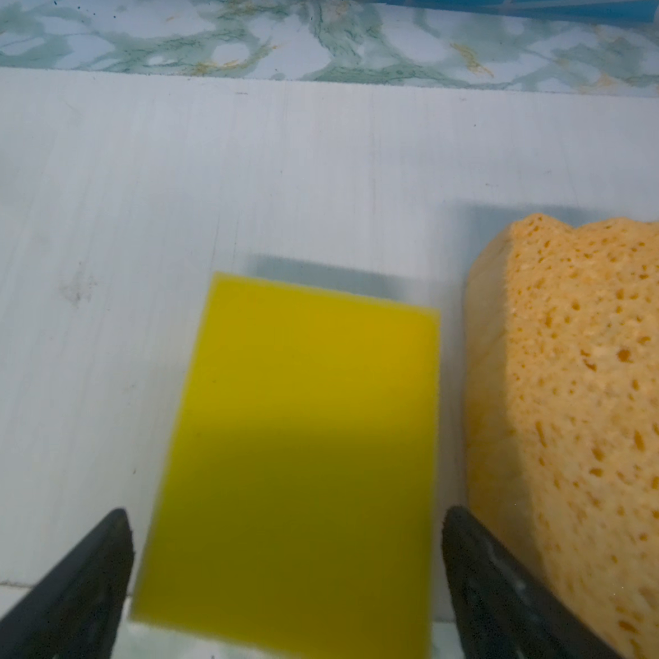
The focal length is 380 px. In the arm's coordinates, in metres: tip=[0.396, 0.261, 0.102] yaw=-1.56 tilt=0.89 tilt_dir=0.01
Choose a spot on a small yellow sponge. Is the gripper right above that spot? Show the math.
Small yellow sponge: at (300, 430)
Spot straight below the gripper: (281, 526)
Offset right in the picture ≈ 0.005 m
Offset up in the picture ≈ 0.022 m
Picture right, in the arm's axes = (cos(yaw), sin(yaw)) = (cos(-1.56), sin(-1.56)) = (0.011, -1.000)
Picture up, in the arm's axes = (-sin(yaw), cos(yaw)) = (1.000, 0.011)
Move = offset right · picture right + offset up · picture up = 0.005 · (0.011, -1.000) + 0.022 · (1.000, 0.011) = (0.022, -0.005) m
Goal = tip + move = (0.396, 0.261) + (0.022, -0.005) = (0.418, 0.256) m
Length of the move = √(0.022² + (-0.005)²) = 0.023 m
Lined up (within 0.02 m)? 0.023 ≥ 0.02, so no
